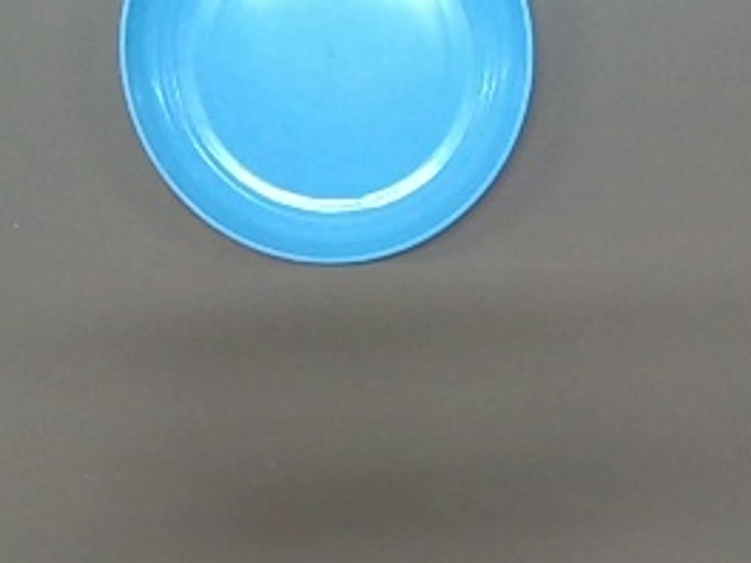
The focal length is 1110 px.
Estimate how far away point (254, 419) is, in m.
0.607
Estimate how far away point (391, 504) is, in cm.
62.2
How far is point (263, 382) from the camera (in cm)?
60.0
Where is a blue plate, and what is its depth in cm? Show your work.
Position in the image: (328, 24)
Endpoints: (120, 51), (530, 51)
Apparent size = 530 - 120 = 410 px
Real size ≈ 19.8 cm
Distance = focal length * real size / apparent size = 1110 * 19.8 / 410 = 53.6 cm
